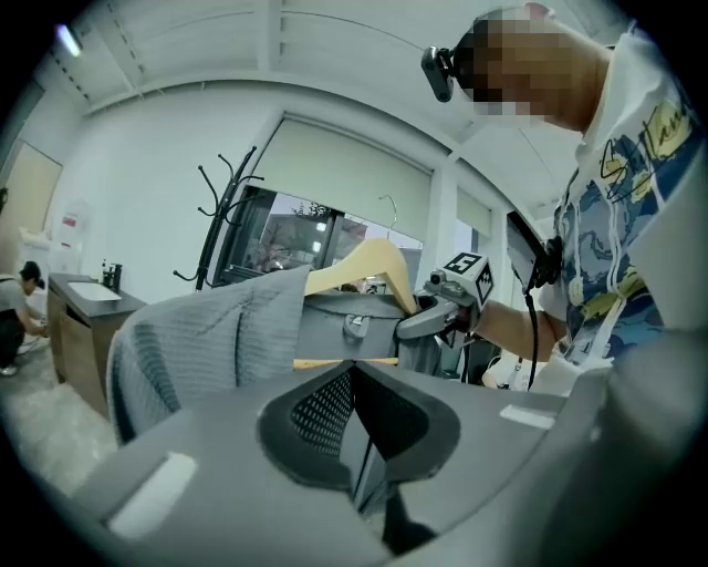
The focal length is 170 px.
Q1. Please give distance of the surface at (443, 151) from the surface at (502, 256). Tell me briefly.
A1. About 1.26 meters apart.

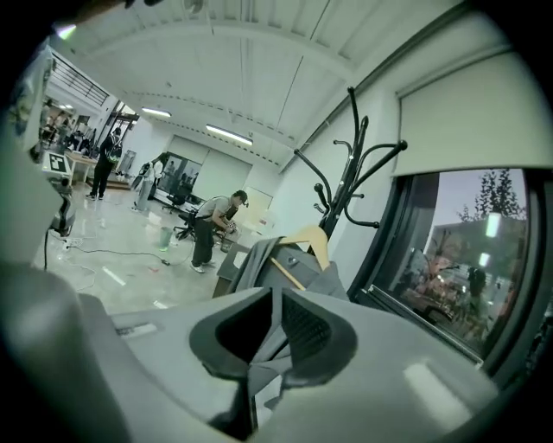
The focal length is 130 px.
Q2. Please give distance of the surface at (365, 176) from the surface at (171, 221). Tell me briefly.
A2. About 4.13 meters apart.

